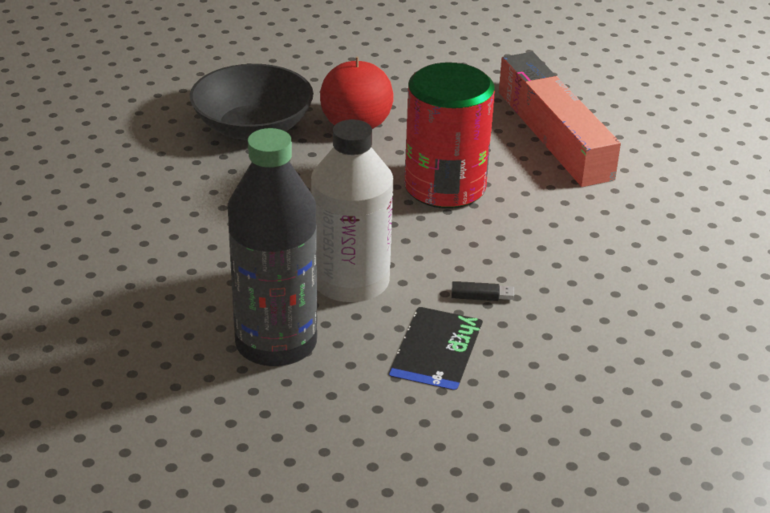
I need to know which is nearer the camera, the bottle at (352, 216) or point (33, 71). Return JSON.
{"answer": "bottle at (352, 216)"}
What is the depth value of point (240, 132) (meters)? Return JSON.
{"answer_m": 1.242}
Estimate the real-world distance between the bowl at (251, 98) and point (581, 260). Measure in meters. Return JSON.
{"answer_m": 0.382}
Which is farther away in this picture, the bowl at (251, 98) or the card at (436, 348)? Return JSON.
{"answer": "bowl"}
Checking: how far is point (581, 260) from my camera right now (meters)? Return JSON.
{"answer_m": 1.141}
